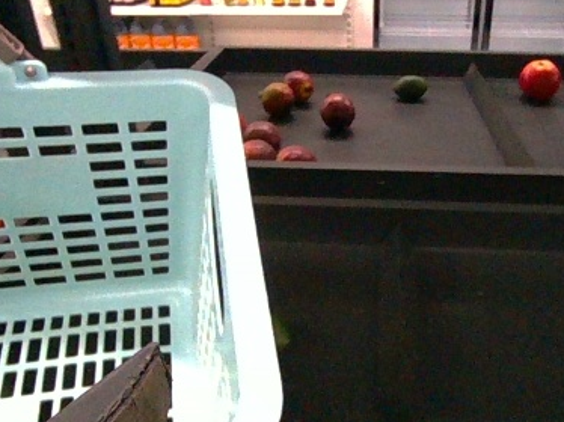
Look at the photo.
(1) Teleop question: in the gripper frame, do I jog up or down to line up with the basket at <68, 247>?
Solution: down
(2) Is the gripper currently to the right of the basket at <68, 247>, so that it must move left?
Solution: yes
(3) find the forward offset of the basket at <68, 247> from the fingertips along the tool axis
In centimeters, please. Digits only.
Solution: 30.5
